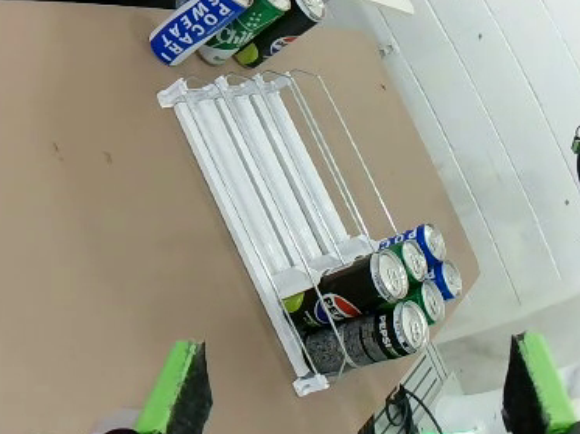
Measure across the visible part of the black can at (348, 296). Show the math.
True size ≈ 5.2 cm
Opposite edges: (337, 270), (358, 316)
Apparent size = √((358 - 337)² + (316 - 270)²) = 51 px
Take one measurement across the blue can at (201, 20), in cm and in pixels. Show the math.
True size ≈ 4.7 cm
Opposite edges: (186, 2), (213, 33)
Apparent size = √((213 - 186)² + (33 - 2)²) = 41 px
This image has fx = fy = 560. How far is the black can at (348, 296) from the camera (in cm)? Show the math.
Depth = focal length × true size / apparent size = 560 × 5.2 / 51 = 57.1 cm
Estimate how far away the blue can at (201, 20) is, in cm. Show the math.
Depth = focal length × true size / apparent size = 560 × 4.7 / 41 = 64.2 cm
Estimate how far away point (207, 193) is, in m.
0.629
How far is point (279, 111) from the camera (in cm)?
79.4
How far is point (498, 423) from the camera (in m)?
0.954
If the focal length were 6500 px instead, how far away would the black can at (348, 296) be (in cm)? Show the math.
Depth = focal length × true size / apparent size = 6500 × 5.2 / 51 = 662.7 cm
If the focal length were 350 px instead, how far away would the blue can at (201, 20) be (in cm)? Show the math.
Depth = focal length × true size / apparent size = 350 × 4.7 / 41 = 40.1 cm
